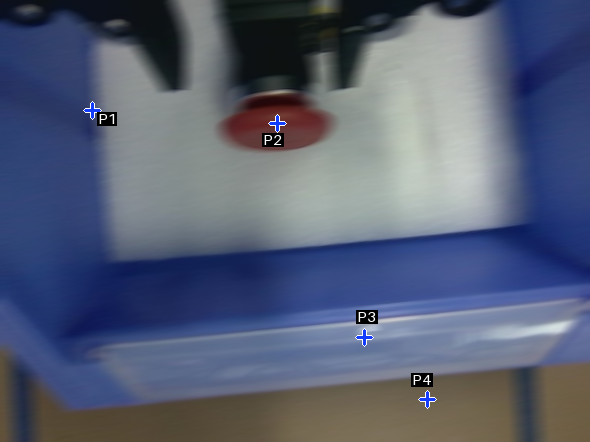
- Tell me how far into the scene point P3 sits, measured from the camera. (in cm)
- Depth: 13.8 cm.
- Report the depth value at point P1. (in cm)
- It's 17.2 cm away.
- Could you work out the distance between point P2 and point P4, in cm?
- Around 14.6 cm, point to point.
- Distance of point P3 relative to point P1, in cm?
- Approximately 13.6 cm.
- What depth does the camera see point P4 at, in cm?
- About 19.9 cm.
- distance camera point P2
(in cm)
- Depth: 13.8 cm.
